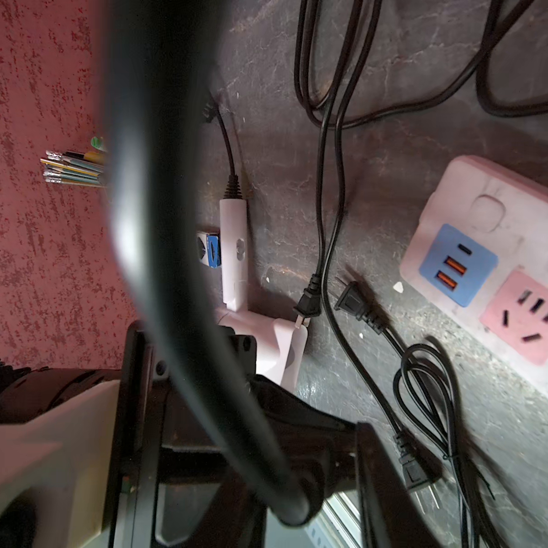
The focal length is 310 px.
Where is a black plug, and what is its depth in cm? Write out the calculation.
Location: (351, 303)
Edge pixels: (341, 293), (382, 316)
Size in the image = √((382 − 341)² + (316 − 293)²) = 47 px
Physical size ≈ 3.9 cm
Depth = focal length × physical size / size in the image = 310 × 3.9 / 47 = 25.7 cm
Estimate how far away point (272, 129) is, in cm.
33.1
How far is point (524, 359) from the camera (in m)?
0.157
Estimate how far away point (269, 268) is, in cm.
38.1
